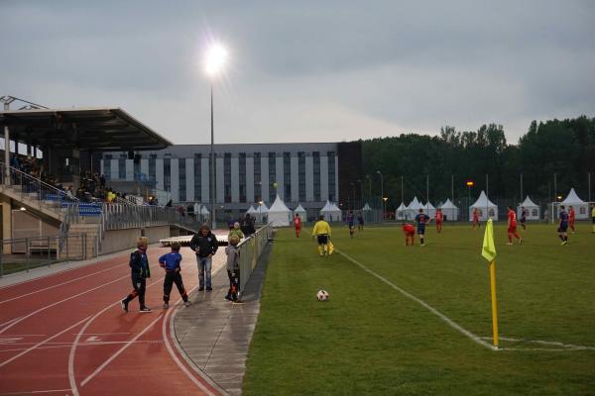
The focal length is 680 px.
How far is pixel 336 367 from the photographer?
824 cm

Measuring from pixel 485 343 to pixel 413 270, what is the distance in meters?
10.6

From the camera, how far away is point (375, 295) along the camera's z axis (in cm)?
1471

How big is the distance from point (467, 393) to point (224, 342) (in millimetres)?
4323

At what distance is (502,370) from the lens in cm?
789

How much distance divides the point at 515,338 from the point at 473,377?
2.40 meters

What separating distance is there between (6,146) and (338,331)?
1079 inches

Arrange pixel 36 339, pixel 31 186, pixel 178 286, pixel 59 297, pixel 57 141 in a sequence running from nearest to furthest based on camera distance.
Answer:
pixel 36 339, pixel 178 286, pixel 59 297, pixel 31 186, pixel 57 141

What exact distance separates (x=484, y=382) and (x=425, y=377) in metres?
0.65

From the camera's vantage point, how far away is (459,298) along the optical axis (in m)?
13.8

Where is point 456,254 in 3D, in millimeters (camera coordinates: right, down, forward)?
(5948, 2131, 25500)

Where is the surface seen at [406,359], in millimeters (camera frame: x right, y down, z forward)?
(1364, 2036, 8570)

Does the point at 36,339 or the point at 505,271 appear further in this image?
the point at 505,271

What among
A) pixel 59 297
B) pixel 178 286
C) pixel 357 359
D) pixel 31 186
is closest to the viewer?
pixel 357 359

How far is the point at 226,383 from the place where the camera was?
25.3 ft

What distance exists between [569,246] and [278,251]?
12.7 metres

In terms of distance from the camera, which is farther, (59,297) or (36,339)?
(59,297)

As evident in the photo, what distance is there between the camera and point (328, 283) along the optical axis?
56.6 feet

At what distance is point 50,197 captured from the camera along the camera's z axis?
108 feet

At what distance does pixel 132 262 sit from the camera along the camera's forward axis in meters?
14.1

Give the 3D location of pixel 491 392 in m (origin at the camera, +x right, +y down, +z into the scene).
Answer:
(1.99, 2.00, 7.02)

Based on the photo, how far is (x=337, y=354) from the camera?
8.95m

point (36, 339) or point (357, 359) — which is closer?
point (357, 359)
